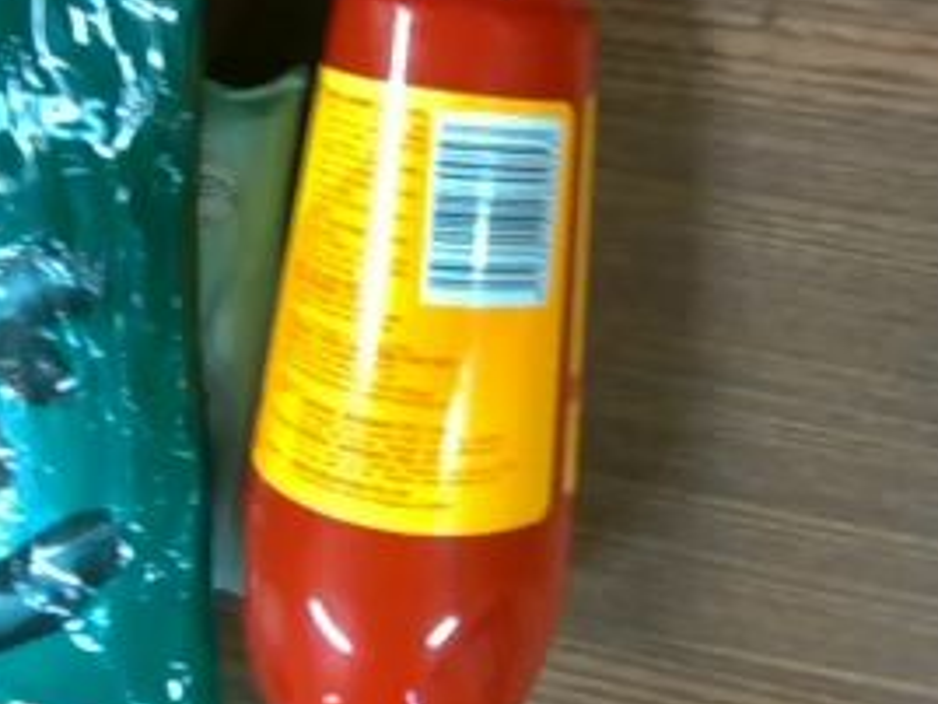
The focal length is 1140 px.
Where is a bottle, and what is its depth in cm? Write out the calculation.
Position in the image: (407, 509)
Endpoints: (297, 193), (585, 231)
Apparent size = √((585 − 297)² + (231 − 193)²) = 290 px
Physical size ≈ 4.8 cm
Distance from the camera = focal length × physical size / apparent size = 1140 × 4.8 / 290 = 18.9 cm
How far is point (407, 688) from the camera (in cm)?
19.6
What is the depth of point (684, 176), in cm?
21.6
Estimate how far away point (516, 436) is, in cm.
18.8
